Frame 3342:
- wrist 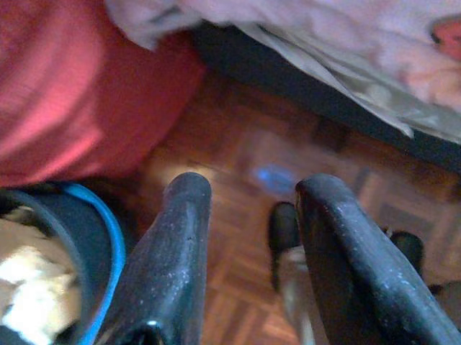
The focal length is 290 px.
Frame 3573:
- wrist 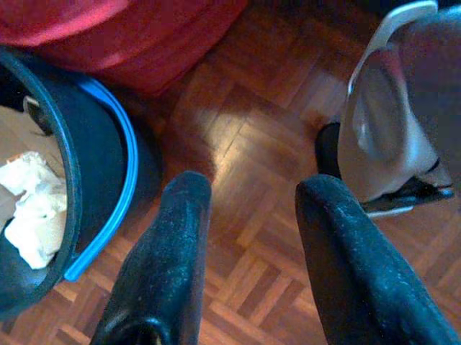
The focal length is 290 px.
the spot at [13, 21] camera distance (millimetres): 249
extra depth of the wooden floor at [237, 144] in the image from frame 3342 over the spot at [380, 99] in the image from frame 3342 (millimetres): 280
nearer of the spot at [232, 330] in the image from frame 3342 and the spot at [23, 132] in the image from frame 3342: spot at [23, 132] in the image from frame 3342
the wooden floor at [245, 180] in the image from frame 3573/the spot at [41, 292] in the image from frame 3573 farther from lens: wooden floor at [245, 180] in the image from frame 3573
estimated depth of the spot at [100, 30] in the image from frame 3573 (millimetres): 311
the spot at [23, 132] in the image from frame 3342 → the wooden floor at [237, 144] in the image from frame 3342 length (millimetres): 428
